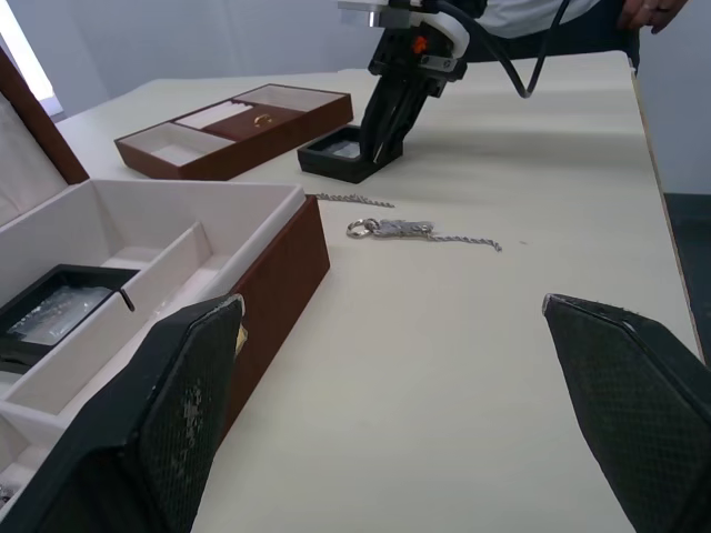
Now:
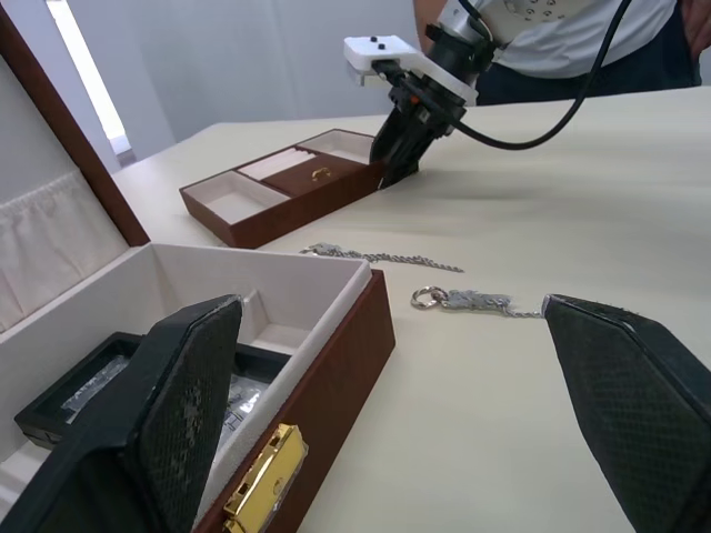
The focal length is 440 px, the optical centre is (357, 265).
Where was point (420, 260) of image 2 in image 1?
[356, 198]
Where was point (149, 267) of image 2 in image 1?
[89, 201]
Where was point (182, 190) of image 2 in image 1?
[118, 141]
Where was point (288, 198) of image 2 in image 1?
[232, 142]
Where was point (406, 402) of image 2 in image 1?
[338, 310]
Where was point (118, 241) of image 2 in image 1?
[55, 178]
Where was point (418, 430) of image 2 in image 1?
[348, 330]
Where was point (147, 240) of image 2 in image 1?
[86, 177]
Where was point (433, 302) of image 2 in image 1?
[366, 231]
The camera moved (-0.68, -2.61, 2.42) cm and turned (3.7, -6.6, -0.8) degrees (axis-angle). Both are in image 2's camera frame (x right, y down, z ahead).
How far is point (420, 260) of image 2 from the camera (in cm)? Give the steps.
In image 1: (356, 198)
Lens distortion: small
Without the rotation = (356, 198) rotated by (-3.7, 6.6, 0.8) degrees = (407, 227)
Shift in y = 227 - 260 = -33 px
Pixels from centre = 227 - 265 = -38 px
Depth = (focal length × move down - pixels from centre × move ahead) / shift = (440 × (-2.61) - (-38) × 2.42) / (-33) = (-1148.4 - (-91.96)) / (-33) = -1056.44 / (-33) = 32.0 cm
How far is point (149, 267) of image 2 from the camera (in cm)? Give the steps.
In image 1: (89, 201)
Lens distortion: small
Without the rotation = (89, 201) rotated by (-3.7, 6.6, 0.8) degrees = (156, 230)
Shift in y = 230 - 267 = -37 px
Pixels from centre = 230 - 265 = -35 px
Depth = (focal length × move down - pixels from centre × move ahead) / shift = (440 × (-2.61) - (-35) × 2.42) / (-37) = (-1148.4 - (-84.7)) / (-37) = -1063.7 / (-37) = 28.7 cm
